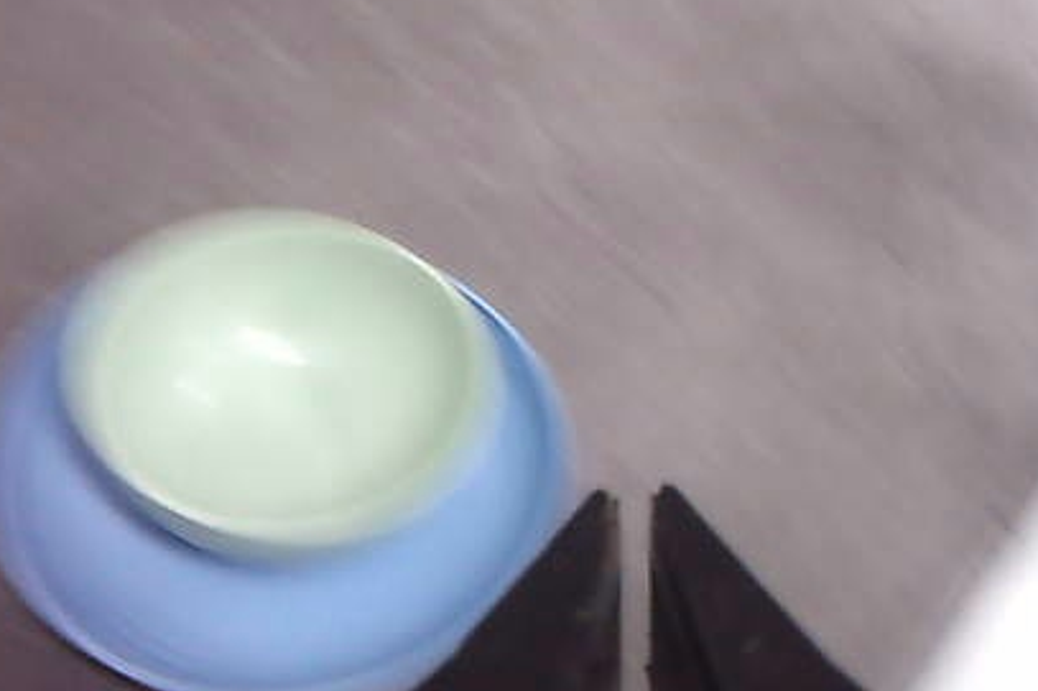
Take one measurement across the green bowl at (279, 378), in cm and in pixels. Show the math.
True size: about 13.6 cm
Edge pixels: (147, 506), (403, 250)
Size in the image = sqrt((403 - 147)^2 + (506 - 250)^2) = 362 px
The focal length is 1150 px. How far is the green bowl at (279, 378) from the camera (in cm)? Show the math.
Depth = focal length * true size / size in the image = 1150 * 13.6 / 362 = 43.2 cm
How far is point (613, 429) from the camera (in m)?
0.491
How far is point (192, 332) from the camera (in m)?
0.456
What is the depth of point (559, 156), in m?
0.609
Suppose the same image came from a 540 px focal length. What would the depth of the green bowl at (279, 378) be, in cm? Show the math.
Depth = focal length * true size / size in the image = 540 * 13.6 / 362 = 20.3 cm
